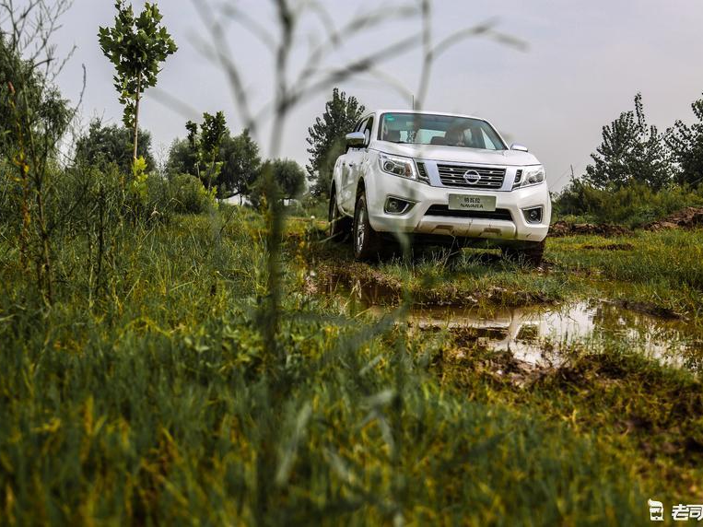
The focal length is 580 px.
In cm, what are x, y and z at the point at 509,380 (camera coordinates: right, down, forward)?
(74, 55, 277)

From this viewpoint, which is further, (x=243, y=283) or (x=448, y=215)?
(x=448, y=215)

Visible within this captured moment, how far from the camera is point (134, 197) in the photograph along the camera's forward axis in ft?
16.9

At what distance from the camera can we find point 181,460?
152cm

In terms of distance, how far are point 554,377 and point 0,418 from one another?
232 centimetres

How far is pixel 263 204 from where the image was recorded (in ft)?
6.21

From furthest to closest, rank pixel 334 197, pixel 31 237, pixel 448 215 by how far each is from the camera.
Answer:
pixel 334 197
pixel 448 215
pixel 31 237

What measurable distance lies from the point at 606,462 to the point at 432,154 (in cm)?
473

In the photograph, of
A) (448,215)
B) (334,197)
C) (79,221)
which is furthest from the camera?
(334,197)

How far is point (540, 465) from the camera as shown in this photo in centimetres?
172

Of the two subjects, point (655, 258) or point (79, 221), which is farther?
point (655, 258)

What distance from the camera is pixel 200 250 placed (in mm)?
4810

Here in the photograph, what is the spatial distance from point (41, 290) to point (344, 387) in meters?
1.55

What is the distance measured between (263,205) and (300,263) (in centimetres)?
77

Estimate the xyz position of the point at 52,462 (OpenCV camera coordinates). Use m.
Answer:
(-0.79, 0.52, 1.51)

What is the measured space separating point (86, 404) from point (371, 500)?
1.12 meters

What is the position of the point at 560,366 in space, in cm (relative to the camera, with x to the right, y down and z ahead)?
(106, 52, 298)

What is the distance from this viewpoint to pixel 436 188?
5992mm

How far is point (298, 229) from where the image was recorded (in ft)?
38.8

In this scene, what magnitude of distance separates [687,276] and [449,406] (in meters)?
4.75

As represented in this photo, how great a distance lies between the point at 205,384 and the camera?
2140mm

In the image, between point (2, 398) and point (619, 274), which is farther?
point (619, 274)

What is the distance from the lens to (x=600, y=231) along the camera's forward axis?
40.4 ft
